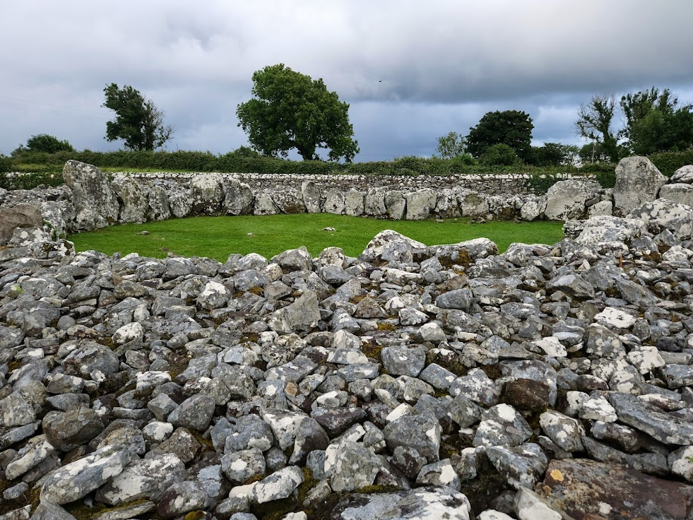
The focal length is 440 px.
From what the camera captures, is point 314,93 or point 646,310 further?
point 314,93

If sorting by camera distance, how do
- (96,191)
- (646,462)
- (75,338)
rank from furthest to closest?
(96,191) → (75,338) → (646,462)

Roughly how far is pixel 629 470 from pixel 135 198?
594 inches

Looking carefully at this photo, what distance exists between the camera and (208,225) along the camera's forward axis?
45.8 ft

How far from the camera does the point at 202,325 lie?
186 inches

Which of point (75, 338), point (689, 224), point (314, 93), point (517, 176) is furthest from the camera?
point (314, 93)

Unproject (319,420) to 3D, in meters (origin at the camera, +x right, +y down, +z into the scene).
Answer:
(-0.19, 1.15, 3.19)

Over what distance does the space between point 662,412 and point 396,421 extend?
193 cm

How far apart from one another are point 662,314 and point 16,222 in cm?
1065

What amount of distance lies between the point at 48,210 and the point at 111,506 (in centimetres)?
1086

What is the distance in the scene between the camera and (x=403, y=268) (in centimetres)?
610

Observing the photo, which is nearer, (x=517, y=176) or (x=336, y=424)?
(x=336, y=424)

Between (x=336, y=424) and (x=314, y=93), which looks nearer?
(x=336, y=424)

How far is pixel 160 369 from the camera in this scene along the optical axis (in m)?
3.91

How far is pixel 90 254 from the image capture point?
6.49 metres

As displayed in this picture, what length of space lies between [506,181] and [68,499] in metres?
22.7

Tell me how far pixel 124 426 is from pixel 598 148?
5539 cm

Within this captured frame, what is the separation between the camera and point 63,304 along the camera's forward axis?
4.98m

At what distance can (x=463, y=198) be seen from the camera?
656 inches

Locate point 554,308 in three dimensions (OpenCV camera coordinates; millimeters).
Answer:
(2284, 529, 4832)

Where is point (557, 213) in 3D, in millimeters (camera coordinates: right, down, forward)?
(7879, -1754, 16433)

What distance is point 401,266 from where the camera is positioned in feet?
20.2

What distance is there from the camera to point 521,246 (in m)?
6.49
